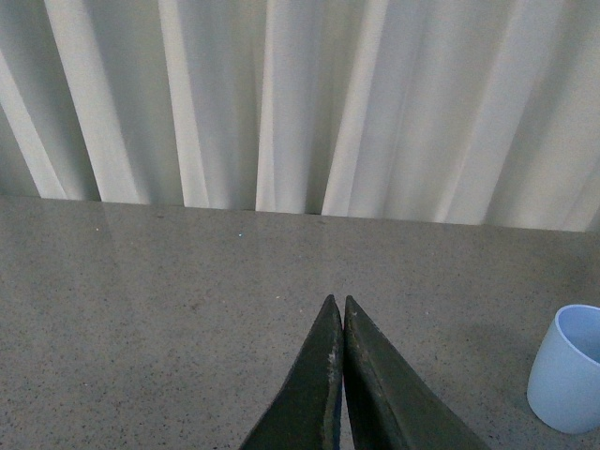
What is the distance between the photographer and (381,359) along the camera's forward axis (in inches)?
2.91

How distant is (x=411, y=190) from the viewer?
0.649 metres

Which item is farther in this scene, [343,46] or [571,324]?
[343,46]

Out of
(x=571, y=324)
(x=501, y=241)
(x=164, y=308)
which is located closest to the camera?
(x=571, y=324)

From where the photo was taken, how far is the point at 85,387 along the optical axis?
0.369 metres

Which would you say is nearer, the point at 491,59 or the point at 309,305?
the point at 309,305

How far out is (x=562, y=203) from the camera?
620 mm

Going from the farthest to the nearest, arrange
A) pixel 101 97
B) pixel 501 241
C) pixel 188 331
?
pixel 501 241 → pixel 101 97 → pixel 188 331

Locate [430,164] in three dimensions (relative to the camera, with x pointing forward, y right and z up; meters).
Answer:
(0.616, 0.216, 0.109)

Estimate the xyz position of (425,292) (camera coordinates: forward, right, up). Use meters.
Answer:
(0.503, 0.169, -0.084)

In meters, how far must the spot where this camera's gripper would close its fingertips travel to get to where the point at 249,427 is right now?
0.291

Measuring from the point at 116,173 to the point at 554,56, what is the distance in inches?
27.54

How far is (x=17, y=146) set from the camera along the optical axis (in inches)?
25.81

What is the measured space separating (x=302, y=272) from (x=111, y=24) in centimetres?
44.5

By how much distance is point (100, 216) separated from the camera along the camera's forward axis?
656mm

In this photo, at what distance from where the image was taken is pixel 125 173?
25.49 inches

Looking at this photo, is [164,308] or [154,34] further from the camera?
[154,34]

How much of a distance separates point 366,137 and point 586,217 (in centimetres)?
41.4

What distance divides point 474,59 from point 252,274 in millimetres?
431

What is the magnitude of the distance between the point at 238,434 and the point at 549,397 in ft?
0.928

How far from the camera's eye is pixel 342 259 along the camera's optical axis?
563 mm

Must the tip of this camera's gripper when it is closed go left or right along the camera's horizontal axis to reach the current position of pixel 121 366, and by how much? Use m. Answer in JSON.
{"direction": "left", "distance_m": 0.197}

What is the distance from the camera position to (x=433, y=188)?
0.641m

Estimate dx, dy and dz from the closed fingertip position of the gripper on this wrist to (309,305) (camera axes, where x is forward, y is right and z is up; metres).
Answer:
(0.376, 0.004, -0.074)

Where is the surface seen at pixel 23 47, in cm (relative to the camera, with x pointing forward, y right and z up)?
(55.6, -41.3, 27.4)

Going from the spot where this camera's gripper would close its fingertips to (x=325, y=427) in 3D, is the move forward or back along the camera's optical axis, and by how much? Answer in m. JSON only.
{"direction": "back", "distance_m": 0.043}

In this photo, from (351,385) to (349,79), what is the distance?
1.684 ft
